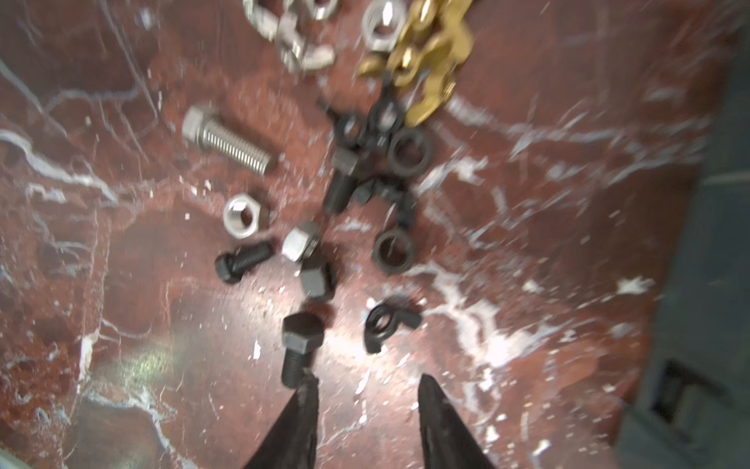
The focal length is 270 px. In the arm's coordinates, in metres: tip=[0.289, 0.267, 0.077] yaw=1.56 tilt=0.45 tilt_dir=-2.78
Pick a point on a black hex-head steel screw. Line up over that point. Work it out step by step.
Black hex-head steel screw: at (233, 264)
Where the gripper would land: (380, 325)
Gap right in the image ≈ -0.090 m
Gap up in the image ≈ 0.031 m
Image right, in the arm's axes = (cos(yaw), sin(yaw)) = (cos(1.56), sin(1.56)) = (0.011, 1.000)
Image up, in the arm's axes = (-sin(yaw), cos(yaw)) = (-1.000, 0.011)
Move = gap right × image right + gap up × image up = -0.090 × (0.011, 1.000) + 0.031 × (-1.000, 0.011) = (-0.032, -0.090) m
New position = tip + move = (0.289, 0.267) + (-0.032, -0.090) = (0.257, 0.177) m
Length of the move = √((-0.032)² + (-0.090)²) = 0.096 m
Already lined up (within 0.02 m)? 0.096 ≥ 0.02, so no
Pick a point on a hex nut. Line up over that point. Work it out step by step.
Hex nut: at (243, 215)
Where the gripper would land: (380, 325)
Gap right in the image ≈ -0.090 m
Gap up in the image ≈ 0.059 m
Image right, in the arm's axes = (cos(yaw), sin(yaw)) = (cos(1.56), sin(1.56)) = (0.011, 1.000)
Image up, in the arm's axes = (-sin(yaw), cos(yaw)) = (-1.000, 0.011)
Move = gap right × image right + gap up × image up = -0.090 × (0.011, 1.000) + 0.059 × (-1.000, 0.011) = (-0.060, -0.089) m
New position = tip + move = (0.289, 0.267) + (-0.060, -0.089) = (0.229, 0.178) m
Length of the move = √((-0.060)² + (-0.089)²) = 0.107 m
Already lined up (within 0.02 m)? 0.107 ≥ 0.02, so no
